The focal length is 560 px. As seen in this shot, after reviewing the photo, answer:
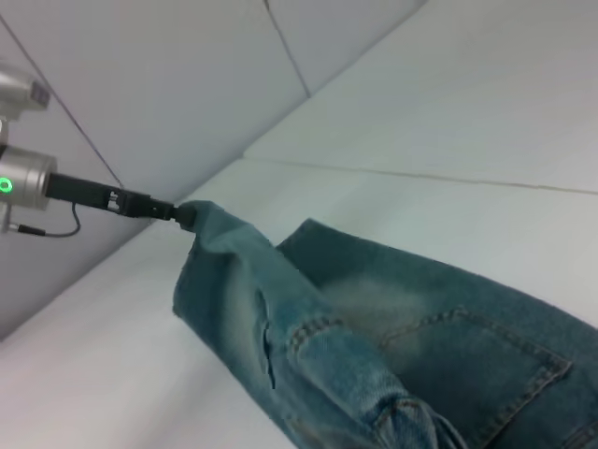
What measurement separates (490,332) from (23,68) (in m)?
0.703

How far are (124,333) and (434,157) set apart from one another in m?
0.425

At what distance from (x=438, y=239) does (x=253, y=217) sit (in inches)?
12.02

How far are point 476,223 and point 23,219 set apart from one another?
647 millimetres

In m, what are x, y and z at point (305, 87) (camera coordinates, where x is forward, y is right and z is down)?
(1.063, 0.000, -0.260)

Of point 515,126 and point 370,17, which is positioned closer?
point 515,126

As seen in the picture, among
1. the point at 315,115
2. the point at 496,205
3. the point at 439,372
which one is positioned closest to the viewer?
the point at 439,372

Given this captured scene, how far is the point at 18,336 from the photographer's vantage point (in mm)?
817

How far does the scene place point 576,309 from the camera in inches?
15.80

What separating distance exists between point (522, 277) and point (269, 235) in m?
0.338

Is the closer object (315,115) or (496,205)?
(496,205)

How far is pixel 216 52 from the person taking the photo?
0.944 metres

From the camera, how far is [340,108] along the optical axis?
0.956 m

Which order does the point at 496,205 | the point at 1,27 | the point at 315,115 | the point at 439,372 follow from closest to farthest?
the point at 439,372 < the point at 496,205 < the point at 1,27 < the point at 315,115

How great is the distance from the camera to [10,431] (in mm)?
630

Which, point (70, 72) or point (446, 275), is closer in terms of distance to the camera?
point (446, 275)

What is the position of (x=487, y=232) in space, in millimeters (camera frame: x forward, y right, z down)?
(516, 165, 6)

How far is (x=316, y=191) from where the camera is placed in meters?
0.746

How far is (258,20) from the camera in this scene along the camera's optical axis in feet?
3.203

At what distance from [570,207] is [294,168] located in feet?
1.415

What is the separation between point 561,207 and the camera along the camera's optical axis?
49.7cm

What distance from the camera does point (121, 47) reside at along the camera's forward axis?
85.2 cm

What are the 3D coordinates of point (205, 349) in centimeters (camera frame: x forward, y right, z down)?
(57.4, -10.1, 12.5)
